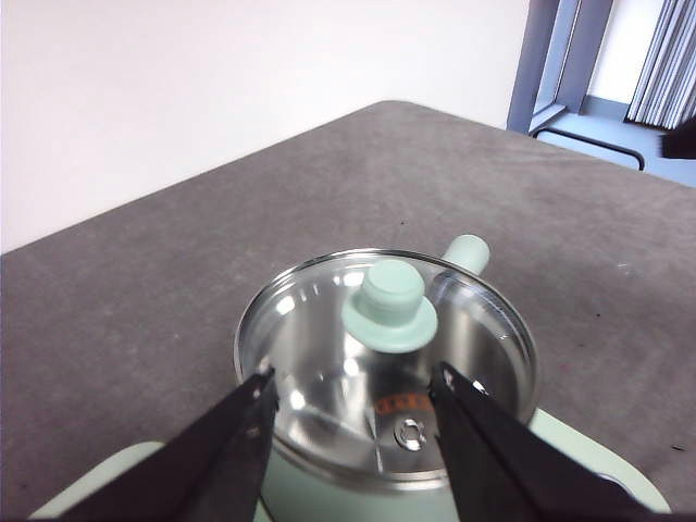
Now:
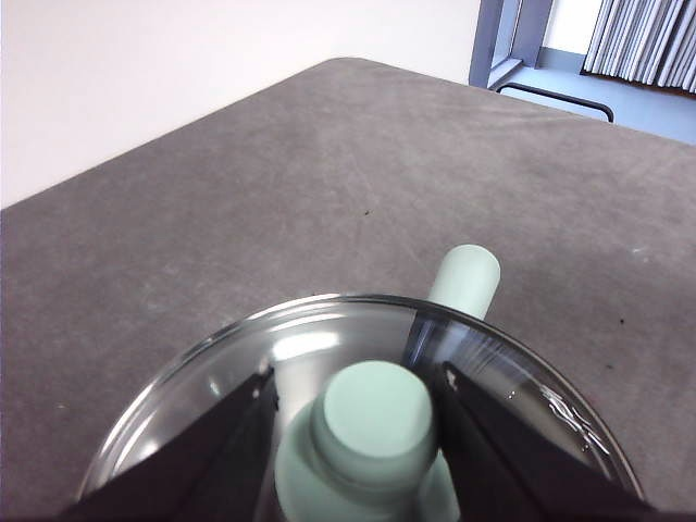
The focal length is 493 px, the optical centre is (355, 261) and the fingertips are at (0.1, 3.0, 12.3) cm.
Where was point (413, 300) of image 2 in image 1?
[425, 255]
